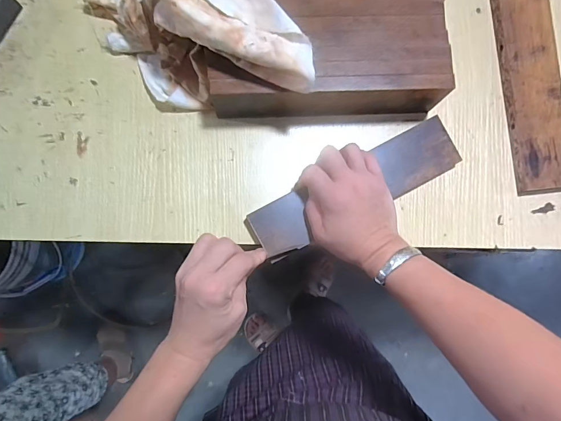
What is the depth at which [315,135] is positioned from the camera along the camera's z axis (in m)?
0.42

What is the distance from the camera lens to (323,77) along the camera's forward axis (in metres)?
0.37

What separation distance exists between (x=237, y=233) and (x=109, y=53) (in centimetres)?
25.0

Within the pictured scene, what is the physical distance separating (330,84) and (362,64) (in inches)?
1.60

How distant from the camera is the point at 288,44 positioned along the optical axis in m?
0.35

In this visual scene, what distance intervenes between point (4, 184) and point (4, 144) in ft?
0.14

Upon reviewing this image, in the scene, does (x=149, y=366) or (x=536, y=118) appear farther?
(x=536, y=118)

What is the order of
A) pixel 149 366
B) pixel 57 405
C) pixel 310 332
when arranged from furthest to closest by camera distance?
pixel 57 405 → pixel 310 332 → pixel 149 366

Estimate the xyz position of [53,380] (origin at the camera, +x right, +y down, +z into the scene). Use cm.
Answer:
(-56.7, 42.6, 84.0)

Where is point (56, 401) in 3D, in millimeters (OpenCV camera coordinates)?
(-544, 467, 813)

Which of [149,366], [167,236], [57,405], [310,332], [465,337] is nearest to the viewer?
[465,337]

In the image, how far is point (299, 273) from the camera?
1.21m

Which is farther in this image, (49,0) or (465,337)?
(49,0)

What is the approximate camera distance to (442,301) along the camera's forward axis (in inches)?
11.87

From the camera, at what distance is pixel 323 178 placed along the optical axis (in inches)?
14.38

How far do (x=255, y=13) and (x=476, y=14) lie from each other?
291mm

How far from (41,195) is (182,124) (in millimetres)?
176

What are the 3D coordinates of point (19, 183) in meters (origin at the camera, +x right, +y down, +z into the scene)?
(-0.291, -0.028, 0.398)

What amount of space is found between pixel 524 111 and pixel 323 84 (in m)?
0.25

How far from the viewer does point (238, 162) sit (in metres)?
0.42

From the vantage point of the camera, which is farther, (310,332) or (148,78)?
(310,332)

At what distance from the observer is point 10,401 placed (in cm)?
71.9

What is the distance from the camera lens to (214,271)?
327mm
